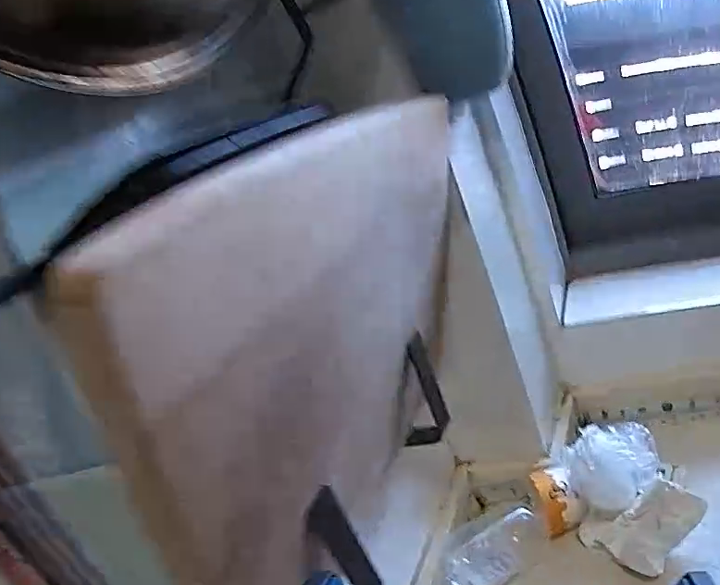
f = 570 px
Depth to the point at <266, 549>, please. 19.8cm
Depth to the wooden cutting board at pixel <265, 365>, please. 19.4cm
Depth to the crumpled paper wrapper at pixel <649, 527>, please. 34.9cm
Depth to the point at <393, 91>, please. 36.4cm
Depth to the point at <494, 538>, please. 42.7cm
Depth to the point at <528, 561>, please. 41.4cm
